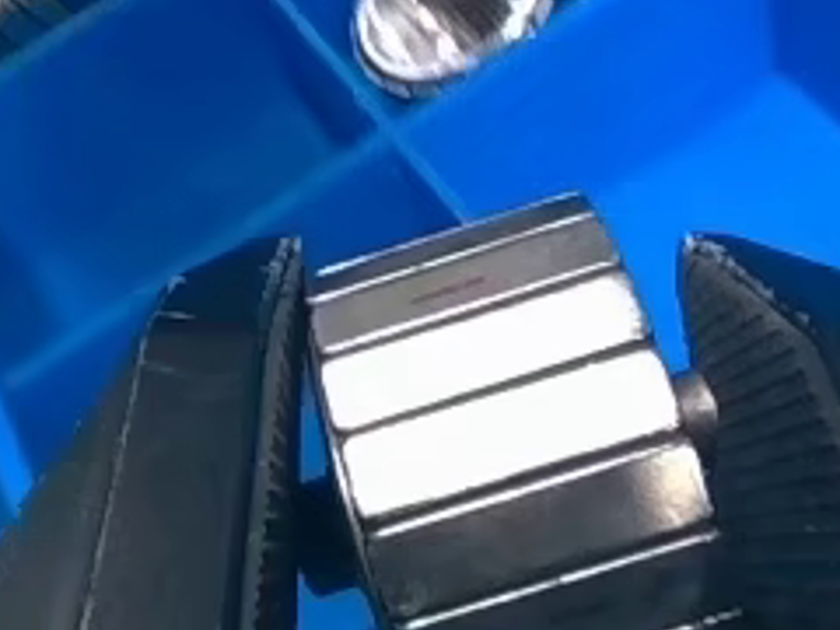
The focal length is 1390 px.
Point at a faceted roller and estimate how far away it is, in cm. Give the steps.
Pixel: (509, 460)
Edge pixels: (346, 520), (710, 429)
Size in the image = √((710 - 346)² + (520 - 429)²) = 375 px
True size ≈ 2.4 cm
Distance = focal length · true size / size in the image = 1390 · 2.4 / 375 = 8.9 cm
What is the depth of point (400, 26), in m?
0.202
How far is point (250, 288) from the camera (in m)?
0.090
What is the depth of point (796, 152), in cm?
18.9
